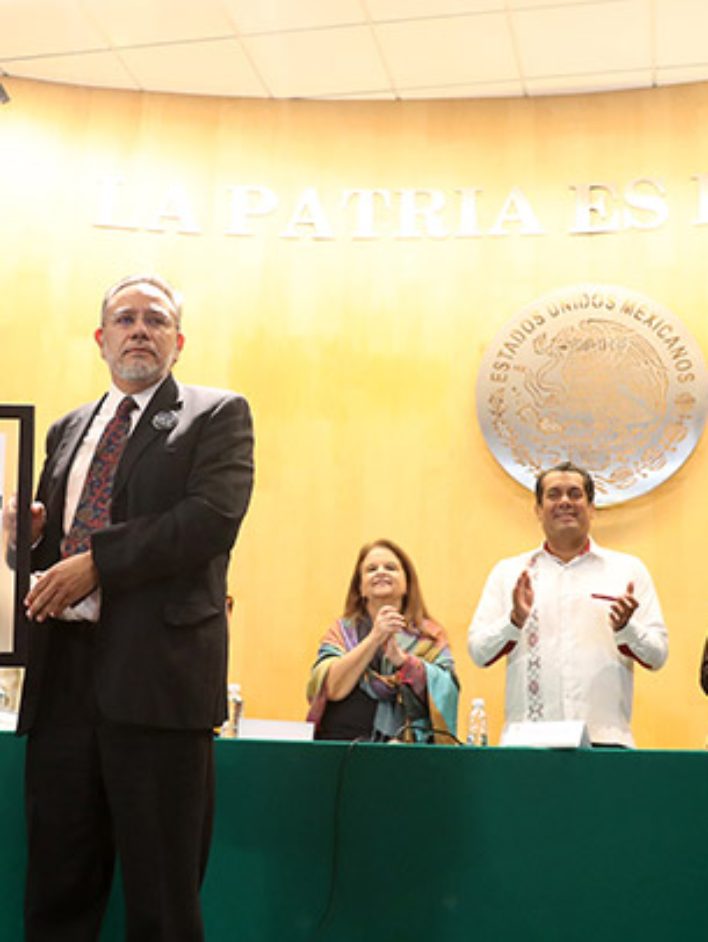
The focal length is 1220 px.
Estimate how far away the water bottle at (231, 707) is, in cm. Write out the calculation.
Edge pixels: (237, 683), (229, 738)
Physical size ≈ 15.5 cm
Apparent size = √((237 - 229)² + (738 - 683)²) = 56 px
Distance from the camera = focal length · physical size / apparent size = 1220 · 15.5 / 56 = 337.7 cm
